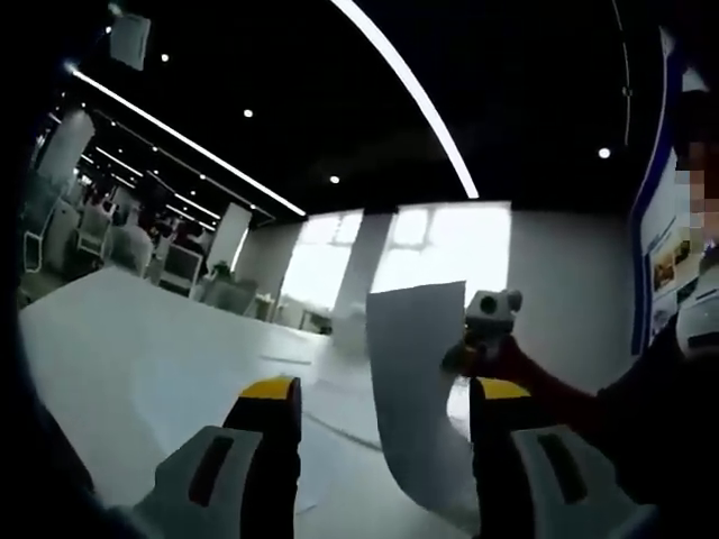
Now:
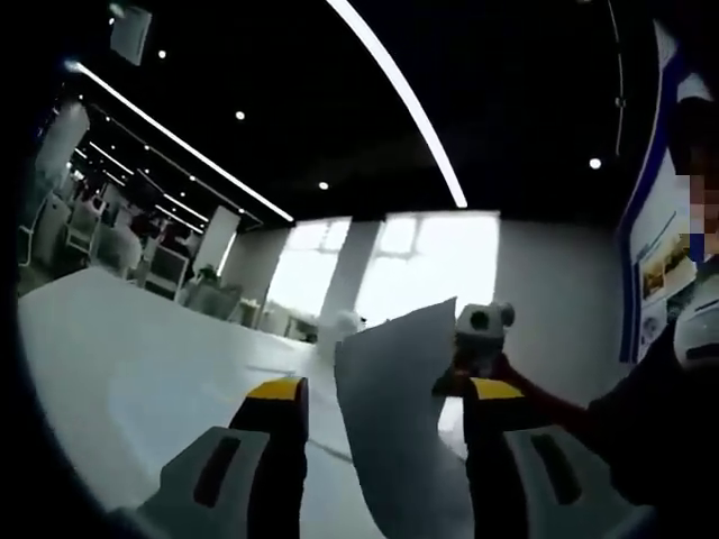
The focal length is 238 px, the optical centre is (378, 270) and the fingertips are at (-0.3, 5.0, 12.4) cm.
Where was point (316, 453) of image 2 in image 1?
[334, 437]
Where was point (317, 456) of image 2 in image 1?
[336, 440]
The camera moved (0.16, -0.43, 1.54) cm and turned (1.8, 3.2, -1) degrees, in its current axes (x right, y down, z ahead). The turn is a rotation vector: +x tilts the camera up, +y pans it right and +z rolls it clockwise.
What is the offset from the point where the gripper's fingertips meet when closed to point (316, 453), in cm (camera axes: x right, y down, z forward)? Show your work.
Same point in image 1: (334, 437)
Lens distortion: too large to triangulate
Estimated depth ≈ 23.7 cm
Right of the camera ≈ -8.3 cm
Down from the camera ≈ 24.2 cm
Offset = (right, down, depth) − fingertips = (-8.3, 24.2, 23.7) − (-0.3, 5.0, 12.4) = (-8.0, 19.2, 11.3) cm
Between the fingers? no
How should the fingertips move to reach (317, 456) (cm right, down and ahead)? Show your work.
Same point in image 1: (336, 440)
Lens distortion: too large to triangulate
Estimated depth ≈ 22.9 cm
Right of the camera ≈ -7.9 cm
Down from the camera ≈ 24.1 cm
Offset = (right, down, depth) − fingertips = (-7.9, 24.1, 22.9) − (-0.3, 5.0, 12.4) = (-7.6, 19.1, 10.5) cm
Between the fingers? no
